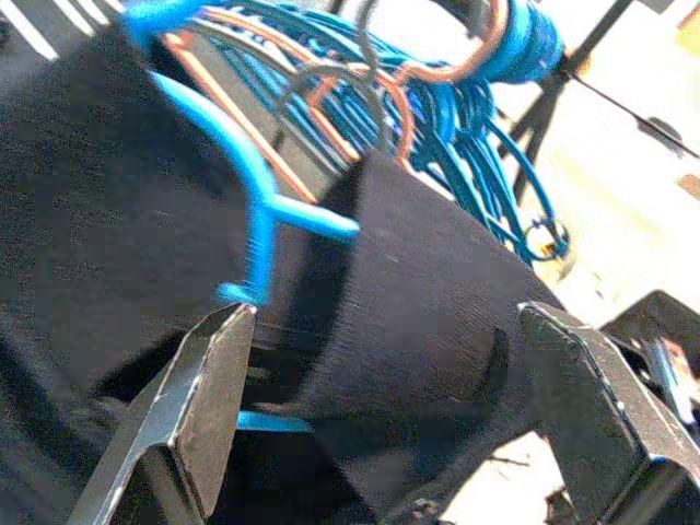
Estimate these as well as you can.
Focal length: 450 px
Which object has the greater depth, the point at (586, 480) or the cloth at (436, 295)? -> The cloth at (436, 295).
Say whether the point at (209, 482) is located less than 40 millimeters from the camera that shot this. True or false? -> False.
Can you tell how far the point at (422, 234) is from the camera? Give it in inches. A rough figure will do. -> ~5 inches.
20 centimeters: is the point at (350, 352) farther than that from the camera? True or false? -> False.
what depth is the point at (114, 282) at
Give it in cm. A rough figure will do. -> ~10 centimeters.
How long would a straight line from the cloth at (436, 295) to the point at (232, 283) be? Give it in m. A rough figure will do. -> ~0.05 meters.
